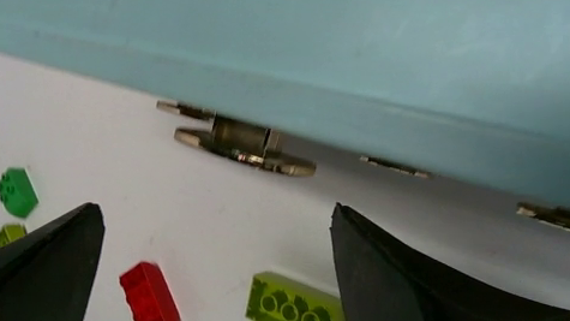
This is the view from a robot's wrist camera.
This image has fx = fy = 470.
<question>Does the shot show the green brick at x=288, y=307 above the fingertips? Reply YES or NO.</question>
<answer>NO</answer>
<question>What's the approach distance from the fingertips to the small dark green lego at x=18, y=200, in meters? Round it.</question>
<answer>0.21 meters</answer>
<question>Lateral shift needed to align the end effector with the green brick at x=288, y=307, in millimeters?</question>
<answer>Right 41 millimeters</answer>
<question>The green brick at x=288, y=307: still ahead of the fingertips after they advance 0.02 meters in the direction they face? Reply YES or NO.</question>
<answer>YES</answer>
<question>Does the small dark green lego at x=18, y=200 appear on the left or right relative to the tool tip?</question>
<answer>Left</answer>
